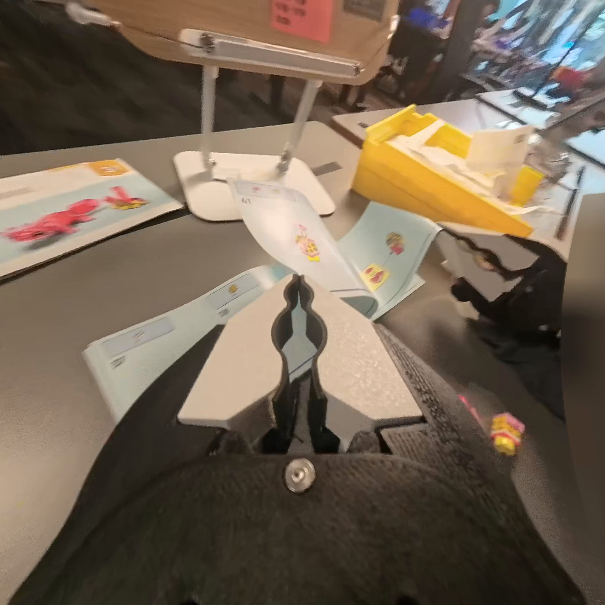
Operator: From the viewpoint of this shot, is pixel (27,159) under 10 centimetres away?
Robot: No.
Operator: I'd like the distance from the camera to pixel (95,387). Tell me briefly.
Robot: About 19.8 centimetres.
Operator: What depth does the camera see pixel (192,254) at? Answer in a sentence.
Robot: It's roughly 29.6 centimetres from the lens.
